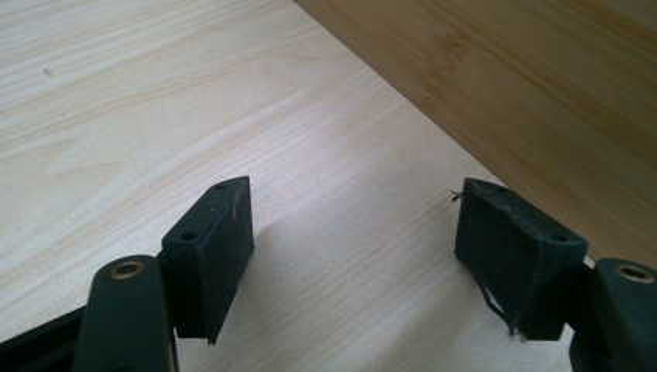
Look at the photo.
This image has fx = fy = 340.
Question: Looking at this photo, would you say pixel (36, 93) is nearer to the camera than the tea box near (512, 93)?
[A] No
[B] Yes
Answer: [A]

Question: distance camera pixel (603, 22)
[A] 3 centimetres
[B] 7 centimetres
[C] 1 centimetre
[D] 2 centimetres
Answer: [B]

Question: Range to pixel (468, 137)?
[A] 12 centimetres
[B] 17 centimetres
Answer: [A]

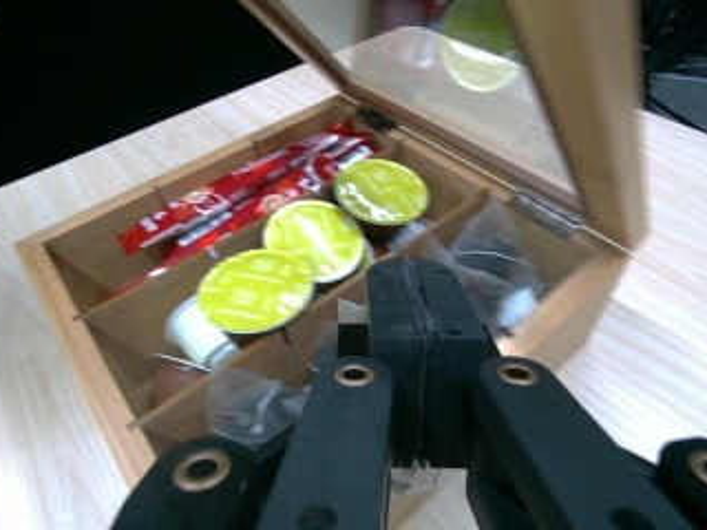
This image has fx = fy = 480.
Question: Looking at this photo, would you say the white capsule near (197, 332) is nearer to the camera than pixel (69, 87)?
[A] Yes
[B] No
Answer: [A]

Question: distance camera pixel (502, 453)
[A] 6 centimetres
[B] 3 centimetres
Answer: [A]

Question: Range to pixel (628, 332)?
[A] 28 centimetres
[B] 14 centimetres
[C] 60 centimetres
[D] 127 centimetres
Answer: [A]

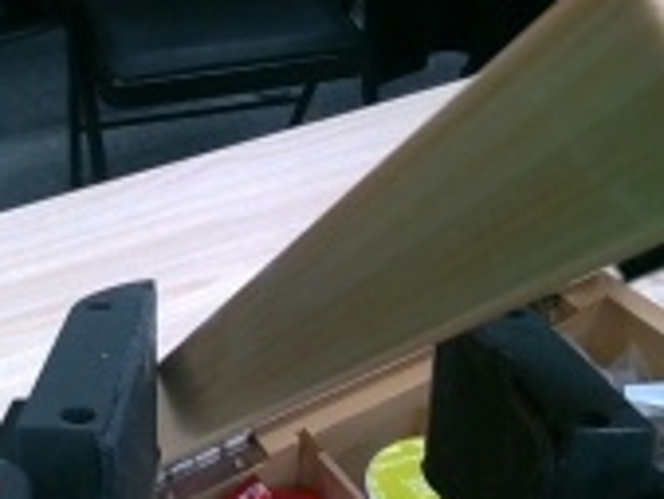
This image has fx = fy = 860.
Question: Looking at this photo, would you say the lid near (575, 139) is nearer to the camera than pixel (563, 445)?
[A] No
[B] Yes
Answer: [B]

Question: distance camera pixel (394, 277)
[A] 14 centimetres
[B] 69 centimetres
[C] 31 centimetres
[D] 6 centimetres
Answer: [D]

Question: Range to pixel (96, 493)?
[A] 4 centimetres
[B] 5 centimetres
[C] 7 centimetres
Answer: [C]

